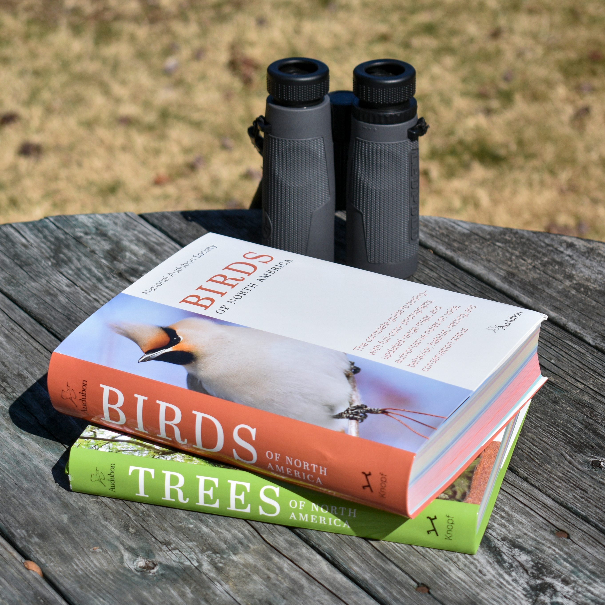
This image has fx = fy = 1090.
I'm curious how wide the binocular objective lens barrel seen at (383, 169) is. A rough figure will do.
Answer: 48 mm
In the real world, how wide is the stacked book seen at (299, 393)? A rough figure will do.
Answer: 150 mm
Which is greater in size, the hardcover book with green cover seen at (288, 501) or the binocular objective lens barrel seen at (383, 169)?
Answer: the hardcover book with green cover
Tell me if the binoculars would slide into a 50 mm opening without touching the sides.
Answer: no
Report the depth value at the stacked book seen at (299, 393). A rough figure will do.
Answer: 599 mm
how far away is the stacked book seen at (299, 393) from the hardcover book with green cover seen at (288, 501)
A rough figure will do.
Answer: 62 mm
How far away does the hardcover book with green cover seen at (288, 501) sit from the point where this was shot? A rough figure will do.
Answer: 609 mm
